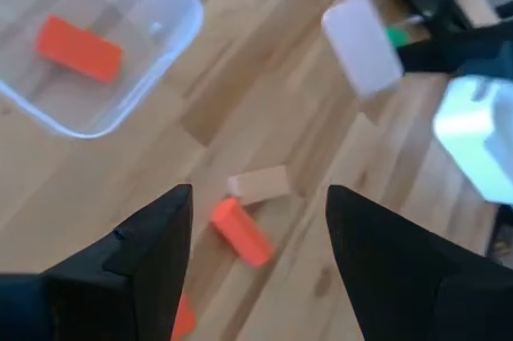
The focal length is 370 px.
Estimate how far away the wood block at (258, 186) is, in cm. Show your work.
True size ≈ 3.0 cm
Edges: (254, 170), (262, 200)
Apparent size = √((262 - 254)² + (200 - 170)²) = 31 px
Distance from the camera = focal length · true size / apparent size = 370 · 3.0 / 31 = 35.8 cm
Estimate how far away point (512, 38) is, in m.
0.15
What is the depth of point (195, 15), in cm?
35.6
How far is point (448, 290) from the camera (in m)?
0.06
